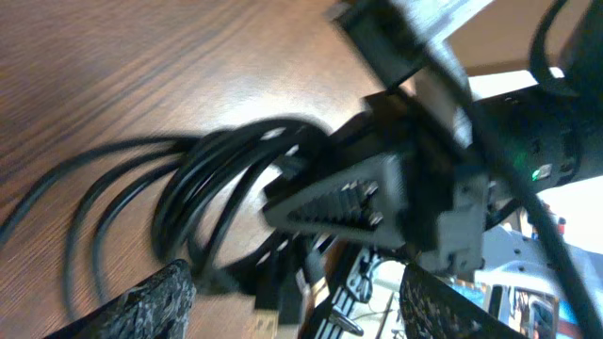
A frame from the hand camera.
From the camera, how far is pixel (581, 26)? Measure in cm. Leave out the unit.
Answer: 12.8
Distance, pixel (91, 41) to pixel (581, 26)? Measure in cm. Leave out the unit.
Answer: 28.2
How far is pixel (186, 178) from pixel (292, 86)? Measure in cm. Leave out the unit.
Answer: 24.0
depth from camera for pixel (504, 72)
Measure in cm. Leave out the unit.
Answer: 69.8
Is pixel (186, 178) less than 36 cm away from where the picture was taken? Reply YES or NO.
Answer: YES
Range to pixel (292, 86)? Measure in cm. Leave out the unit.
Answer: 35.9
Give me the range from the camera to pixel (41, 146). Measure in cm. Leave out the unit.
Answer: 19.7
